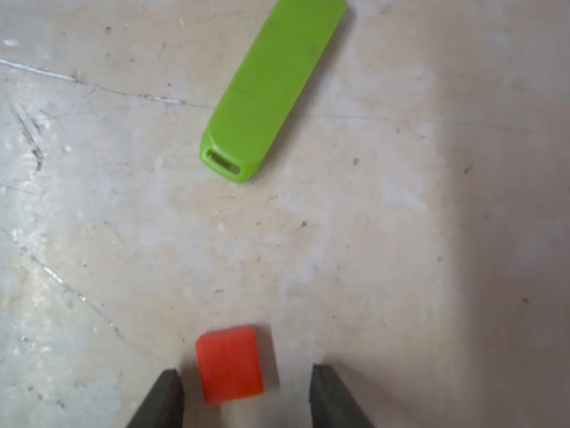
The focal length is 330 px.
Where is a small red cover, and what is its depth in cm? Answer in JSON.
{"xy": [228, 358], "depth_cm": 9.5}
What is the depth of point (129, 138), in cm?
10.2
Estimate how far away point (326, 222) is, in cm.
10.1
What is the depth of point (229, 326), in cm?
10.1
